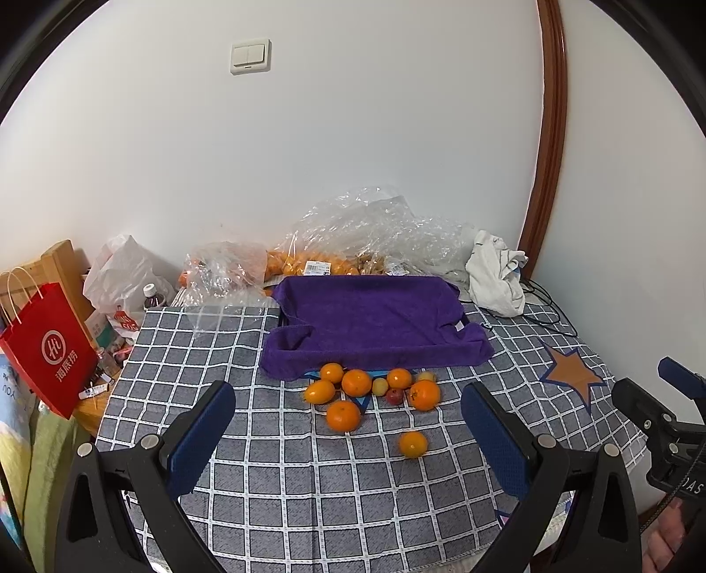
### Please report the distance between the lens and the point at (448, 487).
A: 5.4 cm
B: 11.6 cm
C: 54.1 cm
D: 25.0 cm
D

### Find the difference in distance from the camera, the point at (544, 127) versus the point at (243, 525).
A: 30.1 cm
B: 43.9 cm
A

### Distance, the point at (243, 525) to the point at (269, 161)?
A: 66.3 cm
B: 33.5 cm
C: 8.5 cm
D: 16.9 cm
A

### Distance of the point at (436, 284) from the lens?
A: 55.6 cm
B: 11.5 cm
C: 25.3 cm
A

### How far into the scene is the point at (269, 161), counting from the camera?
A: 54.0 cm
B: 249.4 cm
C: 25.1 cm
D: 116.1 cm
A

### How far apart, point to point, are the point at (544, 127) and the point at (408, 267)?
A: 34.4 cm
B: 62.4 cm
B

